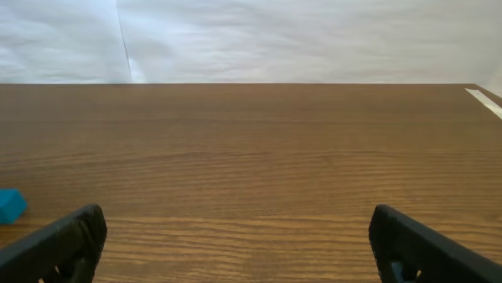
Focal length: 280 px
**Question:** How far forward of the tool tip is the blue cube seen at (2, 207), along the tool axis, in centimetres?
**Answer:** 14.3

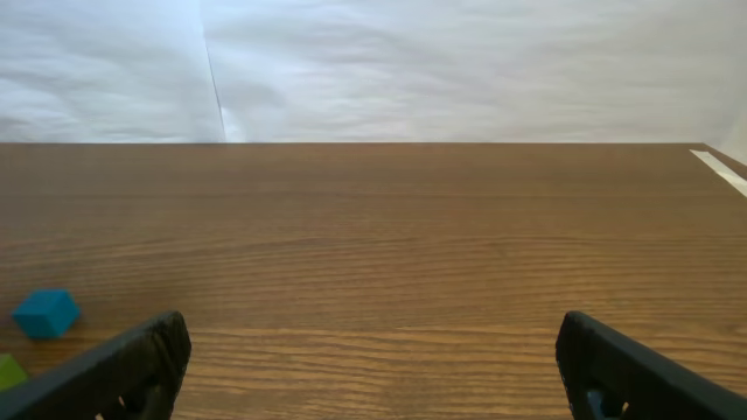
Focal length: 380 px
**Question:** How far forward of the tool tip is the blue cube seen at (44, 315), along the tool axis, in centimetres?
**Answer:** 14.2

